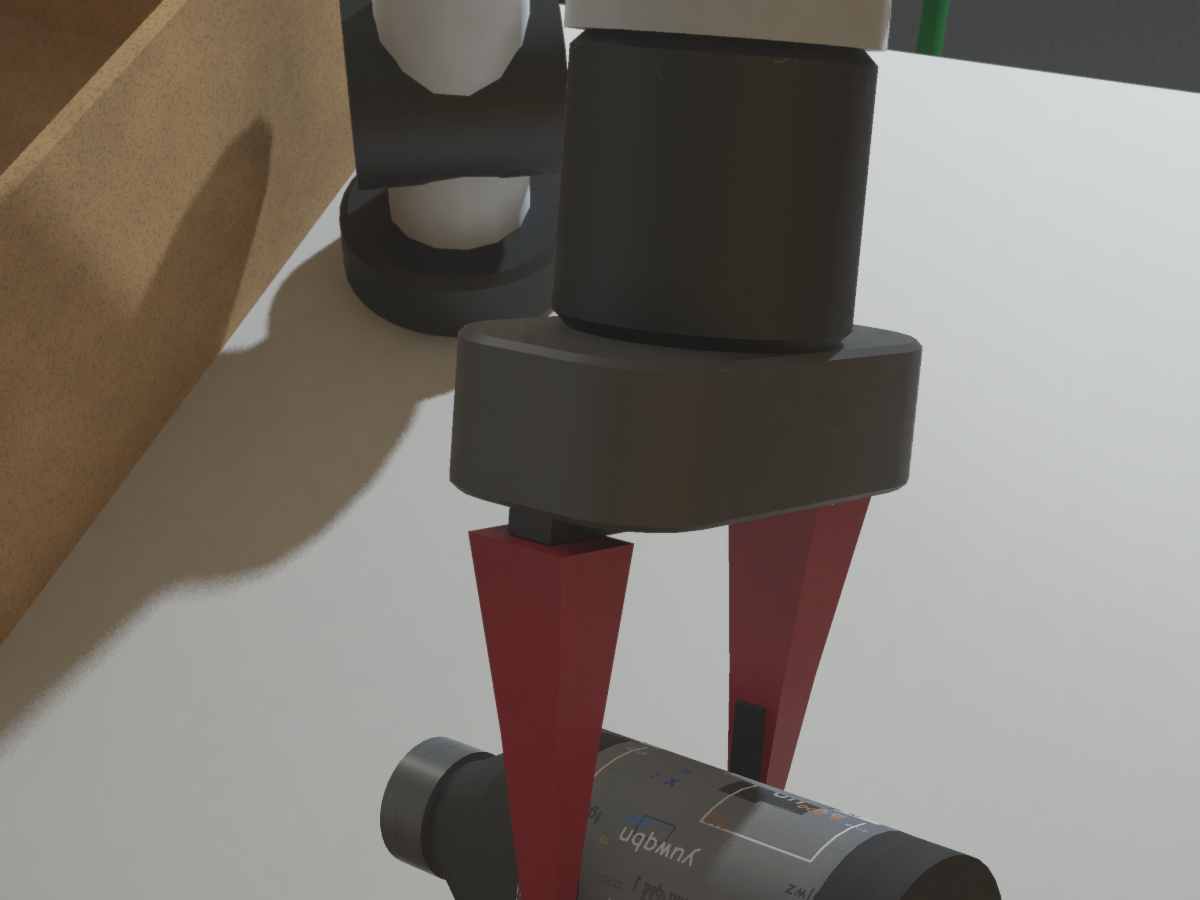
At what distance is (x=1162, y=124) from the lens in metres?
1.000

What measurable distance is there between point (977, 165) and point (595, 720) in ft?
2.114

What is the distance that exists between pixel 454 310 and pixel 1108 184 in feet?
1.068

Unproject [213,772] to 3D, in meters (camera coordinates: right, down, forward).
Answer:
(-0.140, 0.117, 0.738)

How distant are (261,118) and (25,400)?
0.181 meters

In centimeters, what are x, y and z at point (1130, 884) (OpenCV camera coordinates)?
(18.5, 15.2, 71.1)

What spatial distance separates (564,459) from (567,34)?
0.713m

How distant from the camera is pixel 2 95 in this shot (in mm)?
998

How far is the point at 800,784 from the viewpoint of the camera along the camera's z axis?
738 millimetres

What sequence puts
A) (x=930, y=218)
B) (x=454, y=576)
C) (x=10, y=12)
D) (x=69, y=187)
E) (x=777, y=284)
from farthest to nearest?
(x=10, y=12) > (x=930, y=218) > (x=454, y=576) > (x=69, y=187) > (x=777, y=284)

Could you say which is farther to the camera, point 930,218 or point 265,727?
point 930,218

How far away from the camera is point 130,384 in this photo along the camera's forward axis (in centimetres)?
81.4

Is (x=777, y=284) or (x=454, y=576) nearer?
(x=777, y=284)

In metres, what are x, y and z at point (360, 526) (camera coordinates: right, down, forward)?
(-0.096, 0.031, 0.818)

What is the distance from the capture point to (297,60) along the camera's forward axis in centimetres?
87.5

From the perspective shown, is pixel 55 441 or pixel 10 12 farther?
pixel 10 12

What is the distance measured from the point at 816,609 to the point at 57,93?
67.6 cm

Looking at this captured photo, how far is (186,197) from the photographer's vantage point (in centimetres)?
81.4

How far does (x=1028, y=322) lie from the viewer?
90.3 centimetres

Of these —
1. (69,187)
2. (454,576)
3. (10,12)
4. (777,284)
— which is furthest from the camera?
(10,12)

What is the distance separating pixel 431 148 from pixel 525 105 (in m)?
0.042

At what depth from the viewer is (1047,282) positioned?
36.27 inches

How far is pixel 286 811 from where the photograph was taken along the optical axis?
28.61 inches
